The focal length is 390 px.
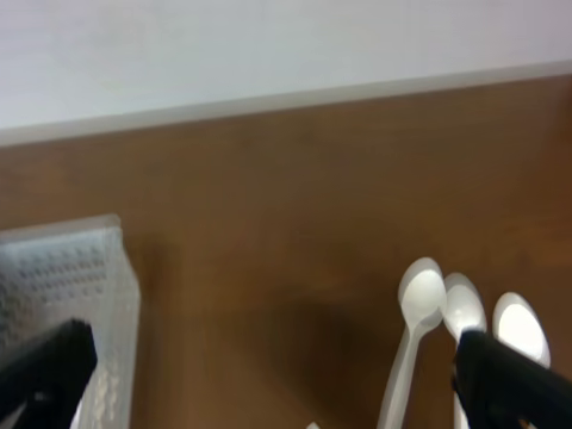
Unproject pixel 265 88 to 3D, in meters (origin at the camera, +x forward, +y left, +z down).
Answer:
(0.578, 0.032, -0.189)

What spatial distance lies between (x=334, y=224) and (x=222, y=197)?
5.47 inches

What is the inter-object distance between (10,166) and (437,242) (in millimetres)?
571

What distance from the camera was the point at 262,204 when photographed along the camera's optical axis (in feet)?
1.485

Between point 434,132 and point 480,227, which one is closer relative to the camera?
point 480,227

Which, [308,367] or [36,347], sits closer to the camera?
[36,347]

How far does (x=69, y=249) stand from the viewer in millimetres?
334

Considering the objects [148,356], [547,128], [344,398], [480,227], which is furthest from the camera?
[547,128]

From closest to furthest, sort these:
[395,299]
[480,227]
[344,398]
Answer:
[344,398] → [395,299] → [480,227]

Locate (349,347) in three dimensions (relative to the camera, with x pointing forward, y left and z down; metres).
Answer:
(0.330, -0.054, 0.113)

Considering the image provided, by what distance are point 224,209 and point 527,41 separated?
517 mm

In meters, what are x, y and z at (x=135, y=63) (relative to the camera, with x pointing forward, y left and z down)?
(0.520, 0.207, -0.207)

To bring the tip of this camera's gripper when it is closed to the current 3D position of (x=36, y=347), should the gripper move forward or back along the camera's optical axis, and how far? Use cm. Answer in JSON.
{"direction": "back", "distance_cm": 1.8}

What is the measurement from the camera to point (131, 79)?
0.536m

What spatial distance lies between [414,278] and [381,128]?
9.82 inches

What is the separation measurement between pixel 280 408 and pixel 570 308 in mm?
265

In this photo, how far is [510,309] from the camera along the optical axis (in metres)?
0.335

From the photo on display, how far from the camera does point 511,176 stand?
462 millimetres

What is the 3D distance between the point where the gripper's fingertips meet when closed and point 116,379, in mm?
242

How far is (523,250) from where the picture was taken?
389mm

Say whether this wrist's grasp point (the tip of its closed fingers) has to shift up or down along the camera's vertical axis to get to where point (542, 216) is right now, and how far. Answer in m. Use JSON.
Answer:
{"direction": "up", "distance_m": 0.033}

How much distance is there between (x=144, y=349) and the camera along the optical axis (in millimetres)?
337

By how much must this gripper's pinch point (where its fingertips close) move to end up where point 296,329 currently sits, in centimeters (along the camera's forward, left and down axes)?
(24.8, -1.2, 6.7)

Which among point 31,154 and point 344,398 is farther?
point 31,154

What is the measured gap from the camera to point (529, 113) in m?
0.546

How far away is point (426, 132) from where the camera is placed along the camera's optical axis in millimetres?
528

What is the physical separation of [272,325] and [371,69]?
417mm
